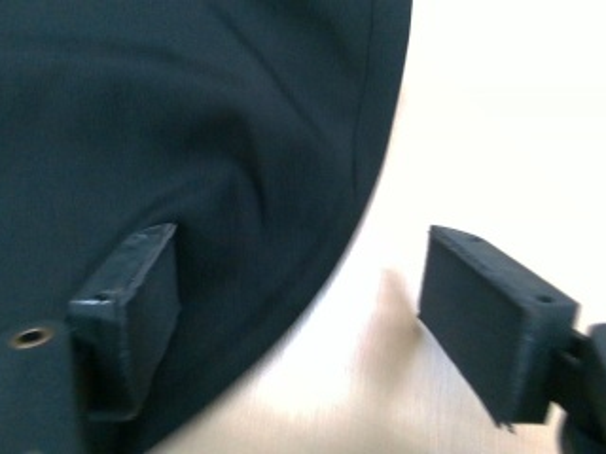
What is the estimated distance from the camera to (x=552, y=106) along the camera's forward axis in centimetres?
15.8

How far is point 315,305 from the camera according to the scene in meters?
0.107

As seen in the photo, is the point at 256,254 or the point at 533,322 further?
the point at 256,254

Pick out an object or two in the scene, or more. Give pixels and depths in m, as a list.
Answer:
- cloth (55, 123): 0.125 m

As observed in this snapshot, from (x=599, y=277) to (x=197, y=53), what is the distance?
15.0 centimetres

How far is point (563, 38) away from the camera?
6.66 inches

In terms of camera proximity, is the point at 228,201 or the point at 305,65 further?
the point at 305,65

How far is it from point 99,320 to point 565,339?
7.5cm

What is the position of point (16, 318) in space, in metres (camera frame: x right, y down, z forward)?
(-0.073, 0.023, 0.097)

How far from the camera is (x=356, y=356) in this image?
0.122m

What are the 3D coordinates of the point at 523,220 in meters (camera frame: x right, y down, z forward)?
(0.072, -0.002, 0.142)

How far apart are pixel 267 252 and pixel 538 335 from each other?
0.064m

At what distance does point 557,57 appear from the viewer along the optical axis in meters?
0.166

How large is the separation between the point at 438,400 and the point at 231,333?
0.213 ft

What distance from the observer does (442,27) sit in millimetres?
163

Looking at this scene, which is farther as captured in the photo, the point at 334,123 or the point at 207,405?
the point at 334,123

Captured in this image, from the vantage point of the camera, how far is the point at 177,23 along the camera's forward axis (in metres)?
0.148

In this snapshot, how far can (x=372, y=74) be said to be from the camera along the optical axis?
14.7 centimetres
